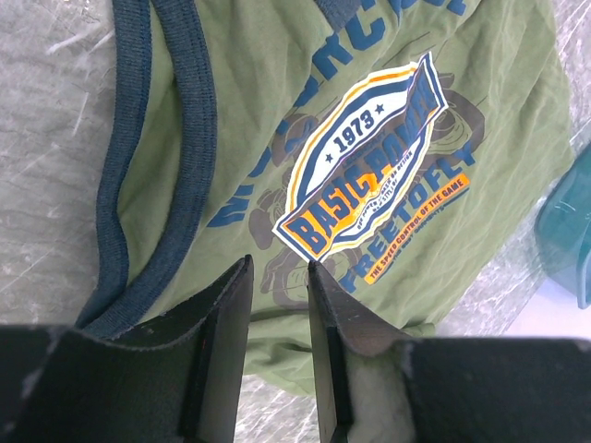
### Which is nearer to us in this shot, the surface at (84, 37) or the surface at (287, 212)? Tell me briefly.
Closer: the surface at (84, 37)

### What distance is the surface at (361, 80) from the camera at? Answer in a sentence.
I'd estimate 233 mm.

### What depth does the camera see the surface at (430, 14) at? Tell me briefly.
About 215 mm.

### What's the as-the-crow-flies distance from the surface at (287, 212) to the surface at (222, 410)? Tell me briefly.
Estimated: 174 mm.

### Which of the surface at (388, 41) and the surface at (263, 231) is the camera farther from? Tell me briefly.
the surface at (263, 231)

### dist the surface at (263, 231) to the surface at (388, 41)? Answer in a sentence.
My estimate is 138 mm.

